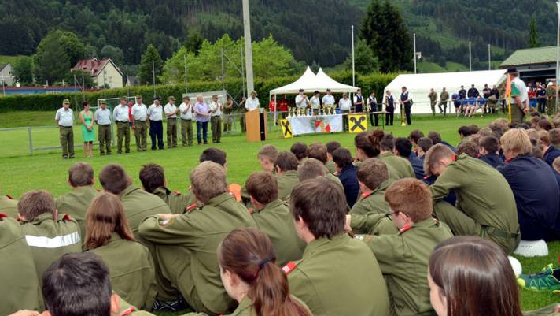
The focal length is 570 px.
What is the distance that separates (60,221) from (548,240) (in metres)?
6.01

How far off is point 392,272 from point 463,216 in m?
2.13

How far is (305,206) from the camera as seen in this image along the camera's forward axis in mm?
3803

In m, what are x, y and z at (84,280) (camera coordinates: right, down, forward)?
(-0.93, 0.58, 2.67)

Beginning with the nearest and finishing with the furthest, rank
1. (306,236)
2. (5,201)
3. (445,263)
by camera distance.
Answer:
(445,263) < (306,236) < (5,201)

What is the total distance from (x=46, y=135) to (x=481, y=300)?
108ft

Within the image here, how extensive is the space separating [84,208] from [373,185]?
316 cm

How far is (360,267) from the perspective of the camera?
379 cm

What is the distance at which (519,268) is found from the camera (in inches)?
233

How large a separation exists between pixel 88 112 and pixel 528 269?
16.5 metres

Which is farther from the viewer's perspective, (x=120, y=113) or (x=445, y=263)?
(x=120, y=113)

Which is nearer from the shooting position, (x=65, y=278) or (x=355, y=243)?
(x=65, y=278)

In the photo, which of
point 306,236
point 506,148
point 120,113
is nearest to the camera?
point 306,236

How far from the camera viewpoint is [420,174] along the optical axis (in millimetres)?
8575

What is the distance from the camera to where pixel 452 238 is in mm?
2489

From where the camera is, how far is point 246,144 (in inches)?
827

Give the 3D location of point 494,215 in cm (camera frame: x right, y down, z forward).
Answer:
(228, 61, 619)

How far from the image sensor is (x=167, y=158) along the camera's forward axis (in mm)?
17601

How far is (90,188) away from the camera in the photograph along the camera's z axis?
252 inches

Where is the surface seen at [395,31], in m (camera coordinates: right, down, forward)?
(15.38, -16.95, 76.90)

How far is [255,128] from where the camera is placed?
888 inches

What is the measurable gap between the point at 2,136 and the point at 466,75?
3240 cm

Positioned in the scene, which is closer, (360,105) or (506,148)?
(506,148)
